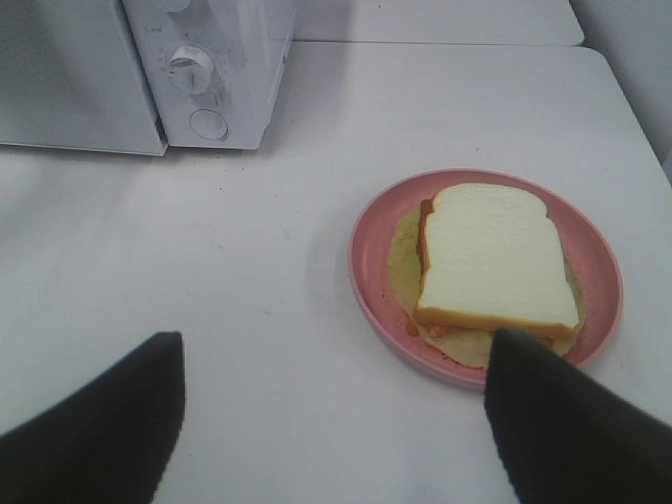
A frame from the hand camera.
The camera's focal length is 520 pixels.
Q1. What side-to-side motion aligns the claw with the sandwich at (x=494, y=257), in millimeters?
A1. 125 right

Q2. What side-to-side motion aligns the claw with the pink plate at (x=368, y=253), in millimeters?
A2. 34 right

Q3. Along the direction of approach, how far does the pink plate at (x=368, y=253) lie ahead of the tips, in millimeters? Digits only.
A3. 307

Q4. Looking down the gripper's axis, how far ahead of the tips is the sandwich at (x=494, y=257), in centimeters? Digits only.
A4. 25.9

